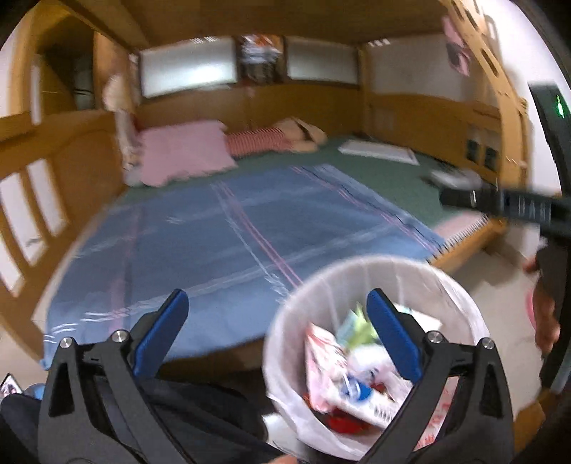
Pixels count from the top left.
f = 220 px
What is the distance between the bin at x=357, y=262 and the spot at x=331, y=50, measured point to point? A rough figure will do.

The estimated distance from the spot at x=331, y=50 to the bin at x=357, y=262 is 2.01 m.

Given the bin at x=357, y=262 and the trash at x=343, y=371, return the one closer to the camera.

In the depth comparison of the bin at x=357, y=262 and the trash at x=343, y=371, the closer one is the trash.

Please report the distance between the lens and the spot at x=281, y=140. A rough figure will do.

Seen from the camera, the spot at x=281, y=140 lies at a depth of 1.30 m.

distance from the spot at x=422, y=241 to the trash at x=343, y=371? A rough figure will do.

From the spot at x=422, y=241 to the trash at x=343, y=371 it is 0.39 m.

